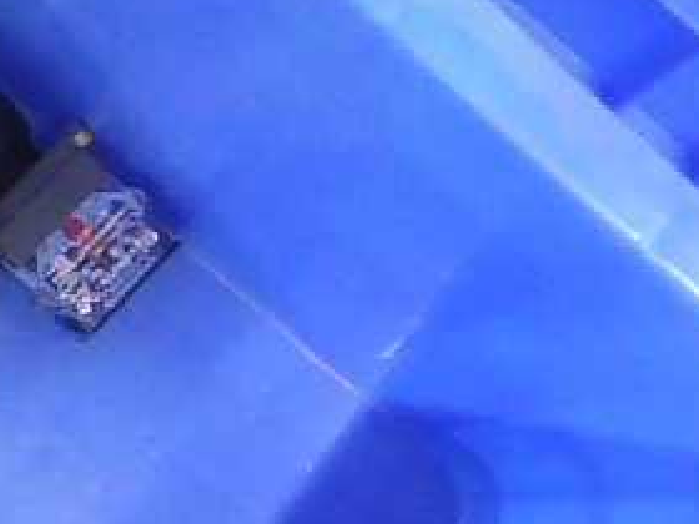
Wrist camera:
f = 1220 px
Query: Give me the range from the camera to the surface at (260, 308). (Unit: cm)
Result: 33.4 cm
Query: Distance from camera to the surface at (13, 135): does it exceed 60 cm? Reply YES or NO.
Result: NO
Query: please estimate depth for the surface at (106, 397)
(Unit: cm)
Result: 32.0 cm
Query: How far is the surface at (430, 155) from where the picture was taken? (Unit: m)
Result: 0.210 m
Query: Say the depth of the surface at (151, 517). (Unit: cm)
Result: 31.7 cm
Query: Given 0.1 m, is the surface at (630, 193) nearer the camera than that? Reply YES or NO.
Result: NO
